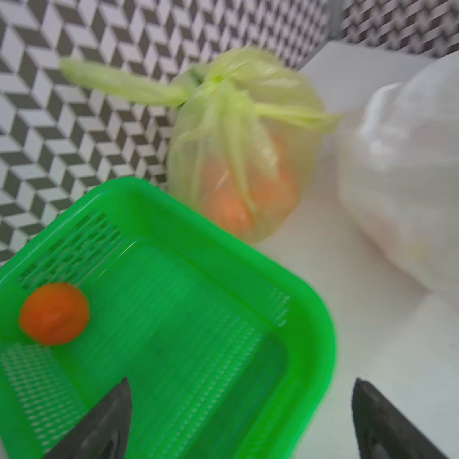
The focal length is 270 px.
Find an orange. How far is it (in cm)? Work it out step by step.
Location: (53, 320)
Edge pixels: (33, 292), (77, 336)
Size in the image = sqrt((77 - 33)^2 + (336 - 292)^2) = 62 px
Physical size: about 7.6 cm
Depth = focal length * physical size / size in the image = 270 * 7.6 / 62 = 33.1 cm
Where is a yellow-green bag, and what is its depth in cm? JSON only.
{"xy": [252, 124], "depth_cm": 29.7}
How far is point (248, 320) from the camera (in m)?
0.338
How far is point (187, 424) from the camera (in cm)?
29.5
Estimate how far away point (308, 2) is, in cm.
56.2
